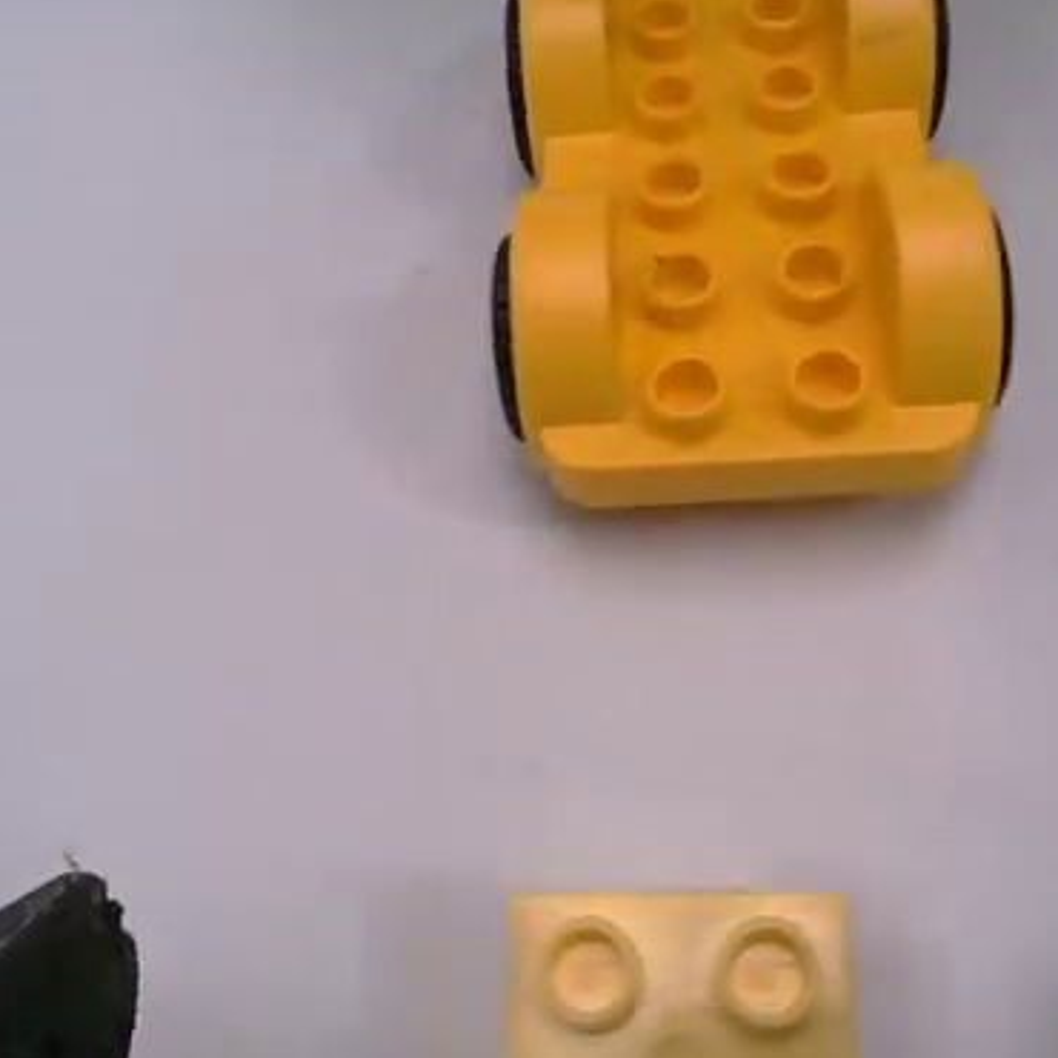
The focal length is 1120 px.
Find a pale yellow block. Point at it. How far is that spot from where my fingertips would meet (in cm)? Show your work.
Where the fingertips would meet: pixel (619, 942), depth ≈ 9.5 cm
Pale yellow block: pixel (676, 1056), depth ≈ 9.7 cm
Ahead = object depth - fingertip depth = 9.7 - 9.5 = 0.2 cm
Right of the fingertips ≈ 0.5 cm
Down from the fingertips ≈ 1.1 cm
Distance = √(ahead² + right² + down²) = √(0.2² + 0.5² + 1.1²) = 1.2 cm
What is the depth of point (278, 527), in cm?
14.9
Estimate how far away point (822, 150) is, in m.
0.141
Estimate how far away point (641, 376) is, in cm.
13.1
